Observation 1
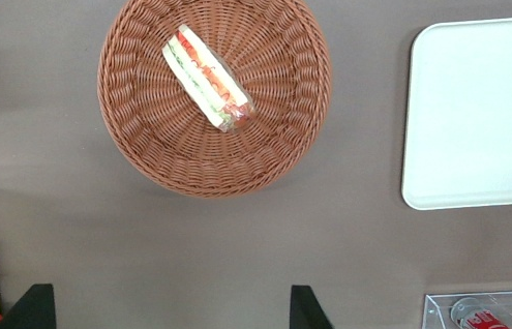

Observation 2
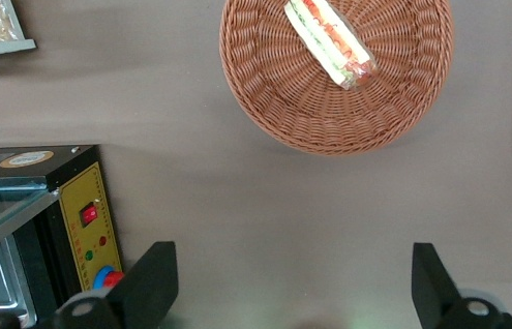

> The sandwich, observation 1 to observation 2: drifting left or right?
right
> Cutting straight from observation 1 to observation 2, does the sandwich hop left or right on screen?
right
